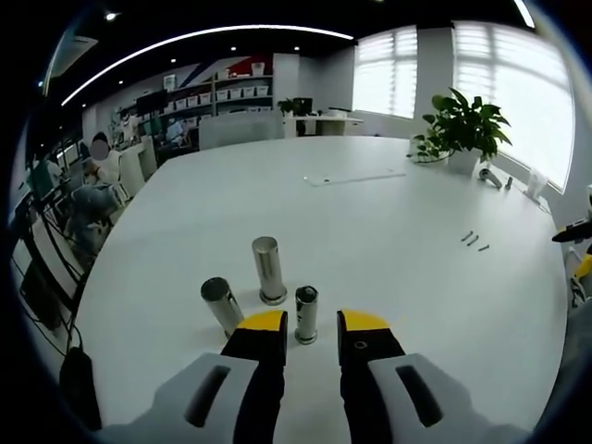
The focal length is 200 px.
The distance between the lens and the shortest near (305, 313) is 0.111m.
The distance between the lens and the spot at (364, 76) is 2.877m.
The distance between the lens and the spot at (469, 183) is 0.511m.
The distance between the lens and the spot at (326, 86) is 4.027m.
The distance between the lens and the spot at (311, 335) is 0.134m.
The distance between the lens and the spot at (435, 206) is 0.341m.
